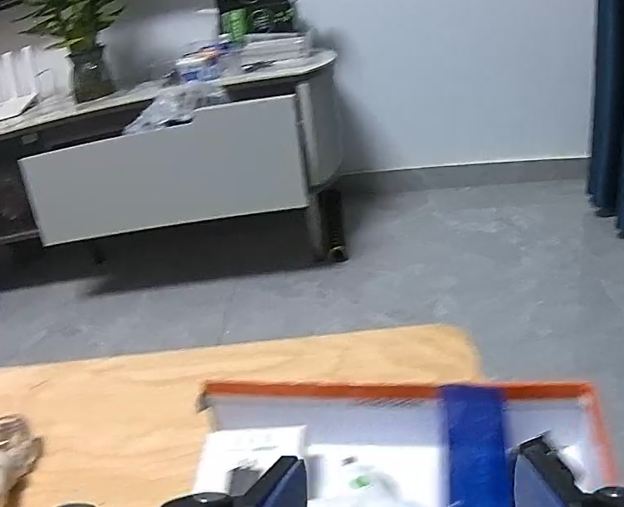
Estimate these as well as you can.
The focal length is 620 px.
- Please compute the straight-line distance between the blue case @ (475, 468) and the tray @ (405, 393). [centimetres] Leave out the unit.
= 8
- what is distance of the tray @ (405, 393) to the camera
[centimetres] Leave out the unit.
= 34
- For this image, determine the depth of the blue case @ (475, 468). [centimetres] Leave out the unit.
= 26
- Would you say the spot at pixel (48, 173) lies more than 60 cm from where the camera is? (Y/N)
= Y
